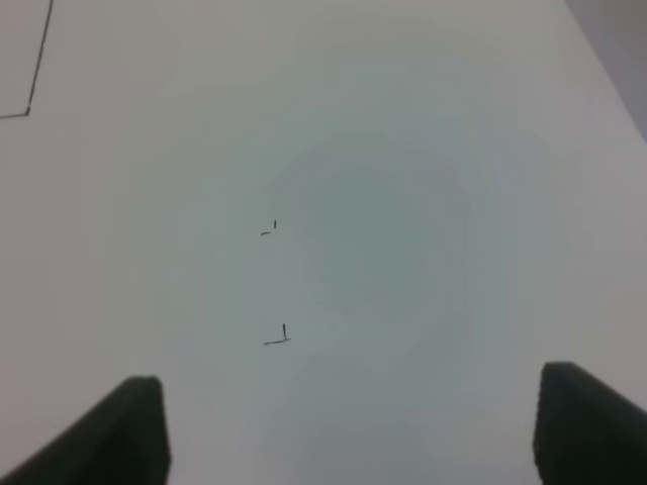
I want to know how far the point at (x=507, y=454) is from the camera. Report lengths in centimetres.

34.9 cm

distance camera the point at (x=307, y=250)
Report lengths in centimetres.

42.8 cm

Say the depth of the point at (x=619, y=85). Report lengths in centimetres.

52.5 cm

how far away is the point at (x=521, y=112) from the camera in this shot
Report lengths in centimetres.

50.9 cm

How far off is the point at (x=579, y=84) from whoever took this picture (centimetres)?

53.0 cm

What depth does the camera see the point at (x=284, y=406) at (centimetres)?

36.3 cm

Give the depth of the point at (x=42, y=90) relative to the camera. Report lengths in centimetres.

51.9 cm

